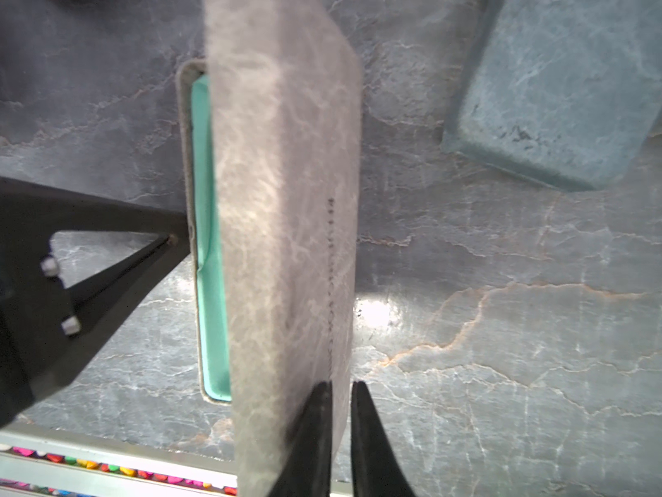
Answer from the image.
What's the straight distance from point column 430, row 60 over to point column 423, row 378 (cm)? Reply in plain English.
It's about 15.7 cm.
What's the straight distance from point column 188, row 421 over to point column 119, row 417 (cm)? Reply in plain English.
It's about 4.8 cm.
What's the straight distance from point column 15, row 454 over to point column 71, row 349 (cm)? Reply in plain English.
It's about 21.6 cm.
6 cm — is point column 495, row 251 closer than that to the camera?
nope
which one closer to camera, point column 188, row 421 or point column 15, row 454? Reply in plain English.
Pretty sure it's point column 188, row 421.
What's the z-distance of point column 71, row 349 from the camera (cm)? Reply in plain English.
About 9.5 cm.
